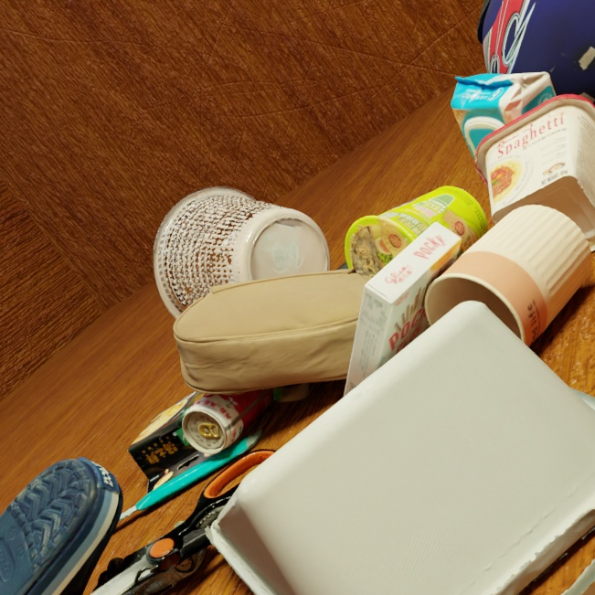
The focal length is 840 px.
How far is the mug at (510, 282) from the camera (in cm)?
63.5
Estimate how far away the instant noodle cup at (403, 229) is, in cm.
86.9
